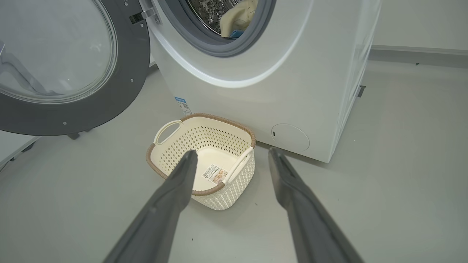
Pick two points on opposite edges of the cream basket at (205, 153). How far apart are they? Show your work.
True size ~ 32.9 cm
Endpoints: (161, 127), (250, 181)
Apparent size = sqrt((250 - 161)**2 + (181 - 127)**2) = 104 px
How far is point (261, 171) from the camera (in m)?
0.584
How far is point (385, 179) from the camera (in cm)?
47.5
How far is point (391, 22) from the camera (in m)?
0.700
